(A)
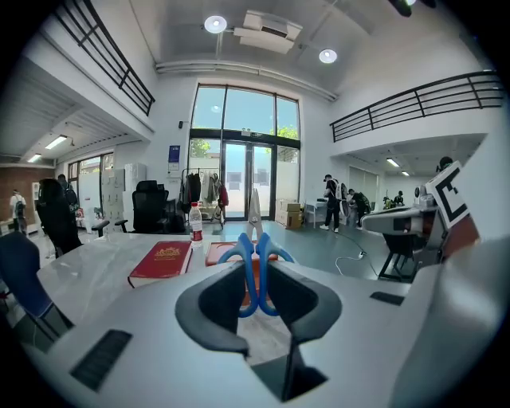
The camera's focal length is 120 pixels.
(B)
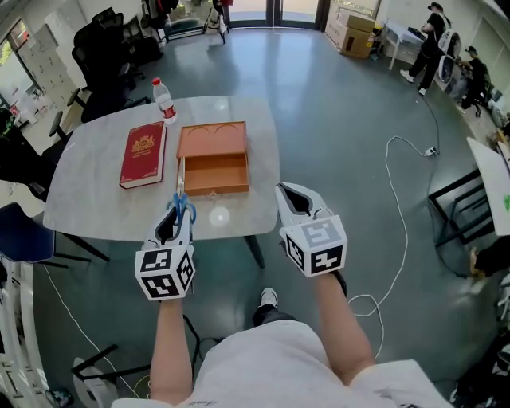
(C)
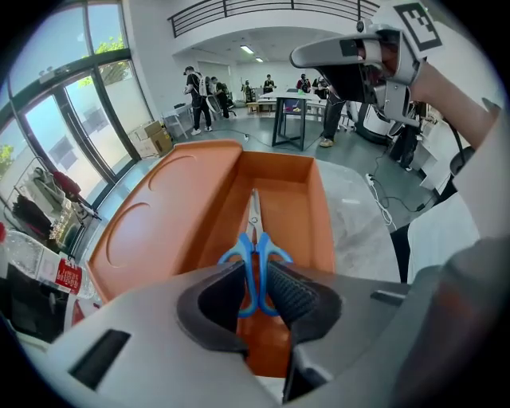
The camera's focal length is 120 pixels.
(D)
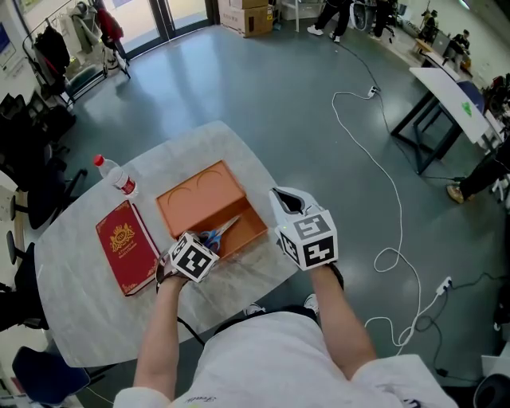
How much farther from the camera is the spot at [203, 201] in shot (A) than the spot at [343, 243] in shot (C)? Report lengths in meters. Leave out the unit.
2.6
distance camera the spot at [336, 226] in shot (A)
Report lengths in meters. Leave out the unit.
2.8
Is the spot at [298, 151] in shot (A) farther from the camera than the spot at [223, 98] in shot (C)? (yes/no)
Yes.
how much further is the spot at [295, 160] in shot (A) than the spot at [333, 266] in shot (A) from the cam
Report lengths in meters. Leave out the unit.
2.5
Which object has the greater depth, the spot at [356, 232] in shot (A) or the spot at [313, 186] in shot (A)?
spot at [313, 186] in shot (A)
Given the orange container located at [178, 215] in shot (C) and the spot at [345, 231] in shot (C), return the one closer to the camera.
orange container located at [178, 215] in shot (C)
